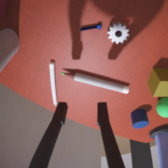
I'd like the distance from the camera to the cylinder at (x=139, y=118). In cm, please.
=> 19.7 cm
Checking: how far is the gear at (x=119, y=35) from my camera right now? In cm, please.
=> 11.2 cm
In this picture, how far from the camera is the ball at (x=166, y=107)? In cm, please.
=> 15.5 cm
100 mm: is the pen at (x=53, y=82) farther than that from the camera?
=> yes
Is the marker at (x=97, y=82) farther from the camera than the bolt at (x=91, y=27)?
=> yes
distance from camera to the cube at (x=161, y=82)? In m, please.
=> 0.118 m
